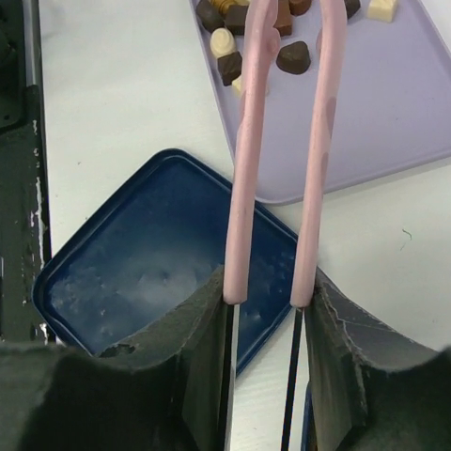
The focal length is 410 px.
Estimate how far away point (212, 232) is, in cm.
35.2
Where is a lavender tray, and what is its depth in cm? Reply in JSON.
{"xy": [408, 113], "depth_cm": 37.0}
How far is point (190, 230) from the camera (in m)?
0.35
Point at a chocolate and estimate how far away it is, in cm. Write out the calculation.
Pixel: (295, 55)
Endpoints: (293, 43), (293, 73)
Apparent span = 73 − 43 = 30 px
Physical span ≈ 2.8 cm
Distance from the camera = focal length × physical span ÷ apparent span = 410 × 2.8 ÷ 30 = 38.3 cm
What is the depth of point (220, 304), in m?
0.11
